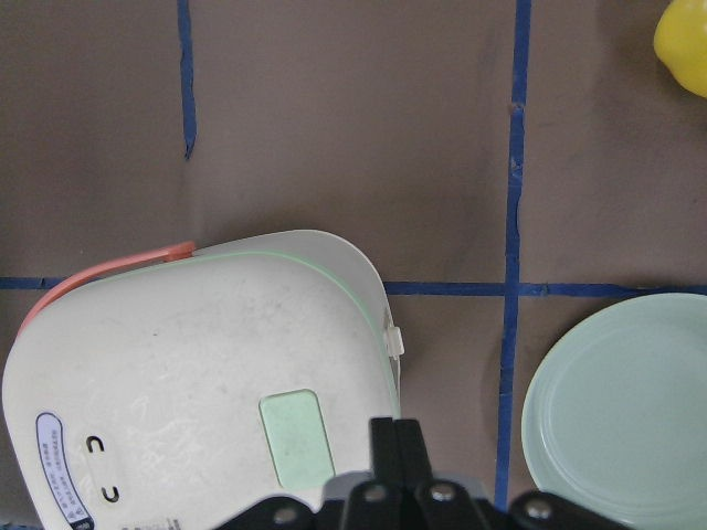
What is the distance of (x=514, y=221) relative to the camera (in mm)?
377

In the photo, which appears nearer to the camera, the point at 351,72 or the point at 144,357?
the point at 144,357

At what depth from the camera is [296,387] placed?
0.218 m

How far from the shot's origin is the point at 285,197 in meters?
0.392

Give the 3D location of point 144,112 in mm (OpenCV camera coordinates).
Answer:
(-166, -115, 392)

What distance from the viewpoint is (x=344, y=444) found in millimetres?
223

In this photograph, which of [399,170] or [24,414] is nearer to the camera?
[24,414]

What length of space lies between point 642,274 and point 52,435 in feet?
1.254

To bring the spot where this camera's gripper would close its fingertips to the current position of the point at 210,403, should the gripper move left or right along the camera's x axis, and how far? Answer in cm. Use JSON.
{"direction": "left", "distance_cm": 7.6}

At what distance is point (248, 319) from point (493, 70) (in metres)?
0.257

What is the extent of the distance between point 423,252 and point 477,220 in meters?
0.047

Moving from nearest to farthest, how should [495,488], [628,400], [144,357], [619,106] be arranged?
[144,357], [619,106], [628,400], [495,488]

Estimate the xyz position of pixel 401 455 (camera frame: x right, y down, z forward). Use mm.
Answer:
(11, 51, 134)

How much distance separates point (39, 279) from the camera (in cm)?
42.5

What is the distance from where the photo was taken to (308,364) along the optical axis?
0.217 metres

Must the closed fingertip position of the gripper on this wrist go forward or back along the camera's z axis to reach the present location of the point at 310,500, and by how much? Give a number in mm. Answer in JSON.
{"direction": "forward", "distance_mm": 66}

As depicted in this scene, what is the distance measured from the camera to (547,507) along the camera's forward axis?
0.104 meters

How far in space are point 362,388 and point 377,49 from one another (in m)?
0.253

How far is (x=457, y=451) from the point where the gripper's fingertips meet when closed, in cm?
28.0

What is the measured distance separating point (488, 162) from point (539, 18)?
0.337 ft

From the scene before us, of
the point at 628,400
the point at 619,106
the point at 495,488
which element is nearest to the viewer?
the point at 619,106

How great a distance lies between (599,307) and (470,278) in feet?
0.321

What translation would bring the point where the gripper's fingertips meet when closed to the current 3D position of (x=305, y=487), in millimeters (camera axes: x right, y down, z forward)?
(-35, 40, 65)

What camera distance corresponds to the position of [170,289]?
0.740 ft

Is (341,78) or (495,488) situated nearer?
(341,78)

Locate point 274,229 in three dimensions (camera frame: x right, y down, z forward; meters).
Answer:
(-0.067, -0.025, 0.397)

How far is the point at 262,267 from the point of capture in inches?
8.86
